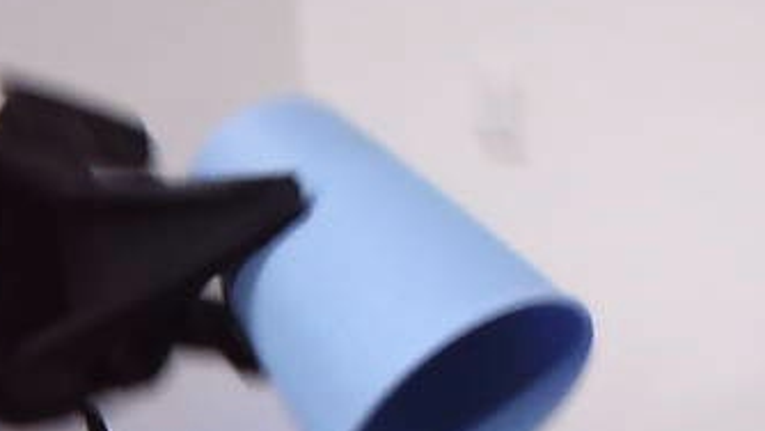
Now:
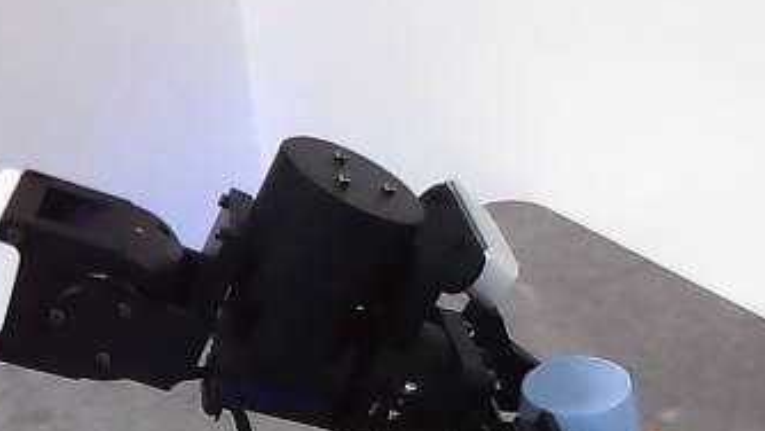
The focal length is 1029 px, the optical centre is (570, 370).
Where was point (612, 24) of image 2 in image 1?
[670, 367]
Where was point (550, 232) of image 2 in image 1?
out of view
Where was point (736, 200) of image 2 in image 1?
out of view
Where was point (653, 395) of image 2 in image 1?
out of view
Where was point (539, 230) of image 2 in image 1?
out of view
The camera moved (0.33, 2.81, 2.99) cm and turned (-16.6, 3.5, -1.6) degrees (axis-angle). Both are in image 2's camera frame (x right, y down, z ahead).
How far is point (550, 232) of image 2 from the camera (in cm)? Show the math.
Same point in image 1: out of view, so can't triangulate
Depth by eye ≈ 115.8 cm
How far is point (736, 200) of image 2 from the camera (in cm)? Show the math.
Same point in image 1: out of view, so can't triangulate
Depth by eye ≈ 100.2 cm
